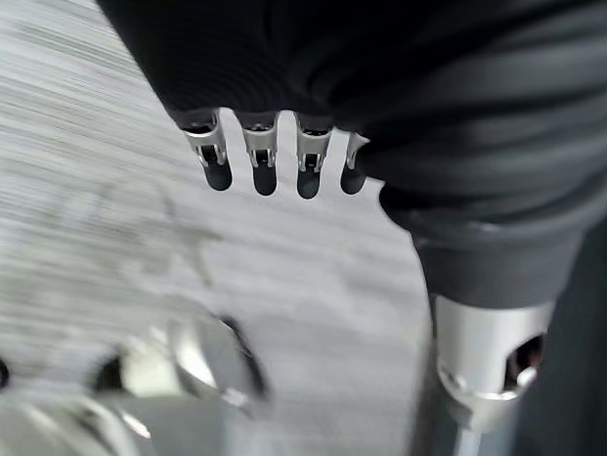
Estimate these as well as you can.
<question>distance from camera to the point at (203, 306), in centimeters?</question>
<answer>51.0 cm.</answer>
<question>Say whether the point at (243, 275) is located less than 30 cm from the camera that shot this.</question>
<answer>No.</answer>
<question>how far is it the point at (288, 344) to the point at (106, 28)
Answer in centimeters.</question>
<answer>59.6 cm.</answer>
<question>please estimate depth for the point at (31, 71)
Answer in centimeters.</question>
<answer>47.8 cm.</answer>
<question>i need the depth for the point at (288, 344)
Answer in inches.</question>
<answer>21.4 in.</answer>
